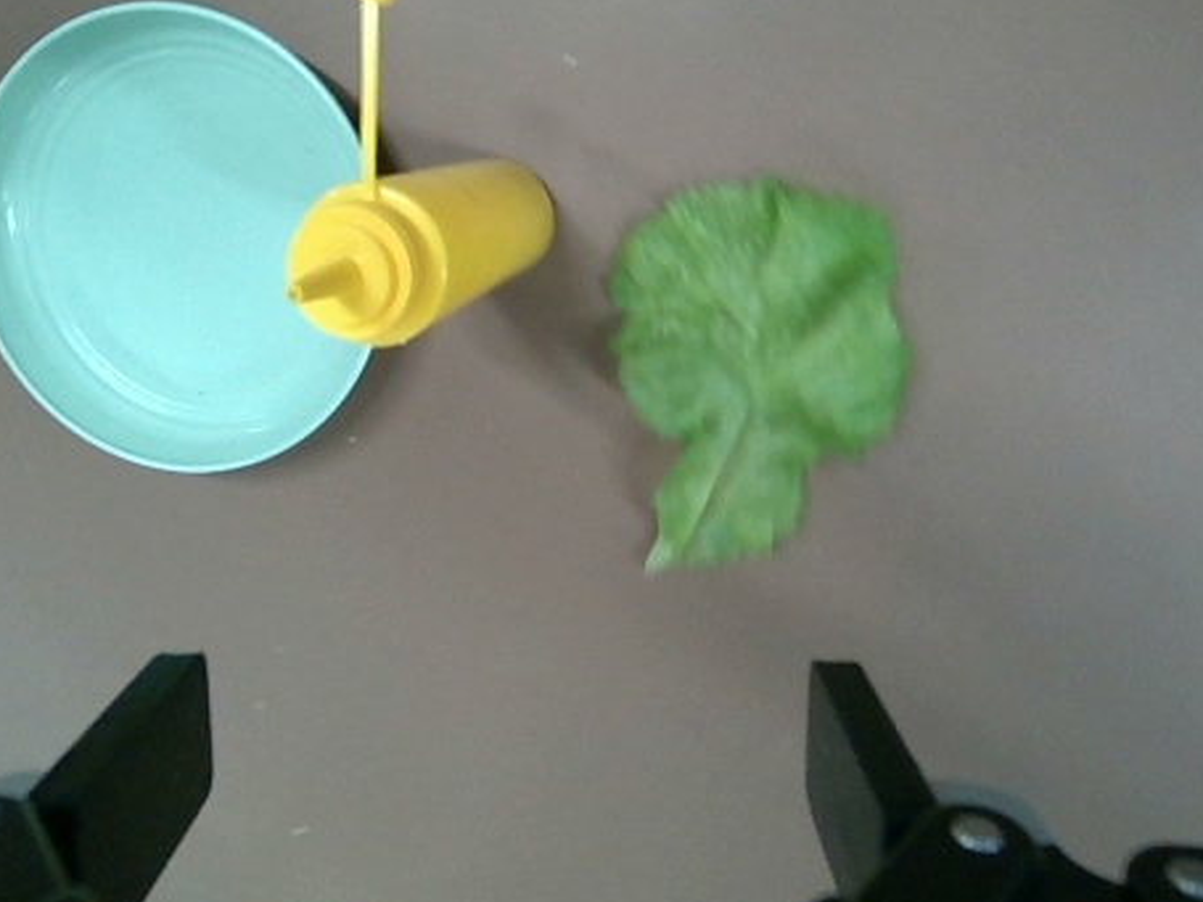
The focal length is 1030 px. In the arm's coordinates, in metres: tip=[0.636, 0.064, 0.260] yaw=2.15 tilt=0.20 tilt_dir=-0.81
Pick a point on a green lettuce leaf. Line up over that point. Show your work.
Green lettuce leaf: at (760, 345)
Spot straight below the gripper: (676, 366)
Offset right in the image ≈ 0.033 m
Offset up in the image ≈ 0.008 m
Image right, in the arm's axes = (cos(yaw), sin(yaw)) = (cos(2.15), sin(2.15)) = (-0.547, 0.837)
Image up, in the arm's axes = (-sin(yaw), cos(yaw)) = (-0.837, -0.547)
Move = offset right × image right + offset up × image up = 0.033 × (-0.547, 0.837) + 0.008 × (-0.837, -0.547) = (-0.025, 0.023) m
New position = tip + move = (0.636, 0.064) + (-0.025, 0.023) = (0.611, 0.087) m
Distance to move = √((-0.025)² + 0.023²) = 0.034 m
Already lined up (within 0.02 m)? 0.034 ≥ 0.02, so no
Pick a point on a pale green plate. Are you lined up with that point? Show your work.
Pale green plate: at (128, 199)
Spot straight below the gripper: (676, 366)
Offset right in the image ≈ -0.242 m
Offset up in the image ≈ 0.066 m
Image right, in the arm's axes = (cos(yaw), sin(yaw)) = (cos(2.15), sin(2.15)) = (-0.547, 0.837)
Image up, in the arm's axes = (-sin(yaw), cos(yaw)) = (-0.837, -0.547)
Move = offset right × image right + offset up × image up = -0.242 × (-0.547, 0.837) + 0.066 × (-0.837, -0.547) = (0.077, -0.239) m
New position = tip + move = (0.636, 0.064) + (0.077, -0.239) = (0.713, -0.175) m
Distance to move = √(0.077² + (-0.239)²) = 0.251 m
Lined up (within 0.02 m)? 0.251 ≥ 0.02, so no
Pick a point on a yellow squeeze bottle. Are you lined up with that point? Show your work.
Yellow squeeze bottle: at (413, 249)
Spot straight below the gripper: (676, 366)
Offset right in the image ≈ -0.058 m
Offset up in the image ≈ 0.058 m
Image right, in the arm's axes = (cos(yaw), sin(yaw)) = (cos(2.15), sin(2.15)) = (-0.547, 0.837)
Image up, in the arm's axes = (-sin(yaw), cos(yaw)) = (-0.837, -0.547)
Move = offset right × image right + offset up × image up = -0.058 × (-0.547, 0.837) + 0.058 × (-0.837, -0.547) = (-0.017, -0.080) m
New position = tip + move = (0.636, 0.064) + (-0.017, -0.080) = (0.619, -0.016) m
Distance to move = √((-0.017)² + (-0.080)²) = 0.082 m
Lined up (within 0.02 m)? 0.082 ≥ 0.02, so no
